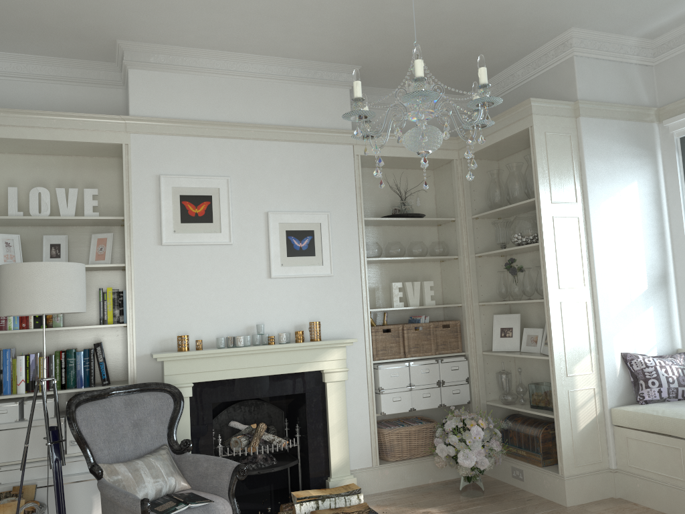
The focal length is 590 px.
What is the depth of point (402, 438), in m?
4.80
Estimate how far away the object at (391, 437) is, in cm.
481.6
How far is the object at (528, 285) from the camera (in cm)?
465.7
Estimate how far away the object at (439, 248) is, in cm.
515.1
